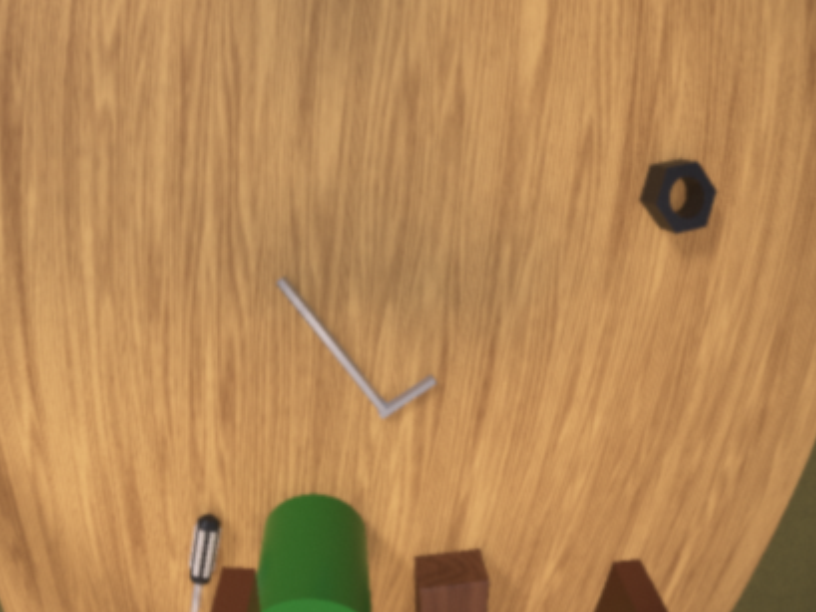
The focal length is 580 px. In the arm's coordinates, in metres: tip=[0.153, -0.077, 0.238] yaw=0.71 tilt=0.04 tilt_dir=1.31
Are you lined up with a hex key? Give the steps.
Hex key: at (348, 359)
Spot straight below the gripper: (380, 337)
Offset right in the image ≈ -0.015 m
Offset up in the image ≈ -0.010 m
Image right, in the arm's axes = (cos(yaw), sin(yaw)) = (cos(0.71), sin(0.71)) = (0.758, 0.652)
Image up, in the arm's axes = (-sin(yaw), cos(yaw)) = (-0.652, 0.758)
Move = offset right × image right + offset up × image up = -0.015 × (0.758, 0.652) + (-0.010) × (-0.652, 0.758) = (-0.005, -0.017) m
Target = tip + move = (0.153, -0.077) + (-0.005, -0.017) = (0.148, -0.094) m
Distance to move = √((-0.005)² + (-0.017)²) = 0.018 m
Lined up (within 0.02 m)? 0.018 < 0.02, so yes
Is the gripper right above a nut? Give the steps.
Nut: at (693, 198)
Spot straight below the gripper: (380, 337)
Offset right in the image ≈ 0.153 m
Offset up in the image ≈ 0.075 m
Image right, in the arm's axes = (cos(yaw), sin(yaw)) = (cos(0.71), sin(0.71)) = (0.758, 0.652)
Image up, in the arm's axes = (-sin(yaw), cos(yaw)) = (-0.652, 0.758)
Move = offset right × image right + offset up × image up = 0.153 × (0.758, 0.652) + 0.075 × (-0.652, 0.758) = (0.067, 0.157) m
Target = tip + move = (0.153, -0.077) + (0.067, 0.157) = (0.220, 0.080) m
Distance to move = √(0.067² + 0.157²) = 0.171 m
Lined up (within 0.02 m)? 0.171 ≥ 0.02, so no
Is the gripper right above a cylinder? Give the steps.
Cylinder: at (314, 589)
Spot straight below the gripper: (380, 337)
Offset right in the image ≈ -0.031 m
Offset up in the image ≈ -0.090 m
Image right, in the arm's axes = (cos(yaw), sin(yaw)) = (cos(0.71), sin(0.71)) = (0.758, 0.652)
Image up, in the arm's axes = (-sin(yaw), cos(yaw)) = (-0.652, 0.758)
Move = offset right × image right + offset up × image up = -0.031 × (0.758, 0.652) + (-0.090) × (-0.652, 0.758) = (0.035, -0.088) m
Target = tip + move = (0.153, -0.077) + (0.035, -0.088) = (0.188, -0.165) m
Distance to move = √(0.035² + (-0.088)²) = 0.095 m
Lined up (within 0.02 m)? 0.095 ≥ 0.02, so no
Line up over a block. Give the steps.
Block: at (449, 611)
Spot straight below the gripper: (380, 337)
Offset right in the image ≈ 0.043 m
Offset up in the image ≈ -0.151 m
Image right, in the arm's axes = (cos(yaw), sin(yaw)) = (cos(0.71), sin(0.71)) = (0.758, 0.652)
Image up, in the arm's axes = (-sin(yaw), cos(yaw)) = (-0.652, 0.758)
Move = offset right × image right + offset up × image up = 0.043 × (0.758, 0.652) + (-0.151) × (-0.652, 0.758) = (0.131, -0.086) m
Target = tip + move = (0.153, -0.077) + (0.131, -0.086) = (0.284, -0.163) m
Distance to move = √(0.131² + (-0.086)²) = 0.157 m
Lined up to begin with (within 0.02 m)? 0.157 ≥ 0.02, so no
